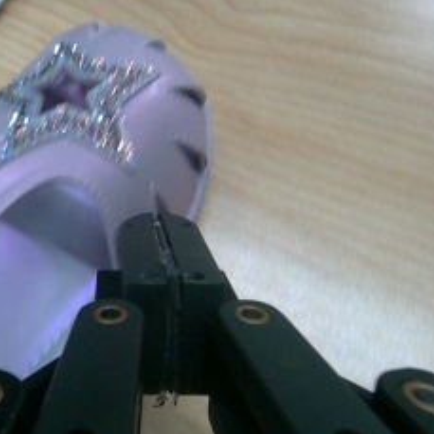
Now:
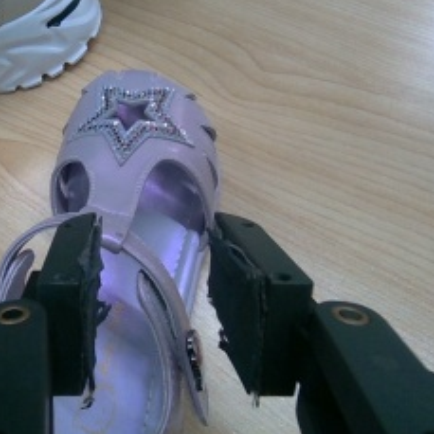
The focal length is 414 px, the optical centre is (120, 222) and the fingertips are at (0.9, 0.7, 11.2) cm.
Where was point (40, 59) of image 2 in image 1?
out of view
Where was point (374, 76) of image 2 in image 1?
[382, 10]
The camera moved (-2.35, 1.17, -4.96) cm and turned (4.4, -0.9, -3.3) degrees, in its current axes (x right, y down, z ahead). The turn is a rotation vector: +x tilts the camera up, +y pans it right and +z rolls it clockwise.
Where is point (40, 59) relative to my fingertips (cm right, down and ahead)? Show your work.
Same point in image 1: out of view, so can't triangulate
Estimated depth ≈ 23.2 cm
Right of the camera = (x - centre x) * depth / focal length = (40 - 120) * 23.2 / 414 = -4.5 cm
Down from the camera = (y - centre y) * depth / focal length = (59 - 222) * 23.2 / 414 = -9.1 cm
Offset = (right, down, depth) - fingertips = (-4.5, -9.1, 23.2) - (0.9, 0.7, 11.2) = (-5.4, -9.8, 12.0) cm
Between the fingers? no
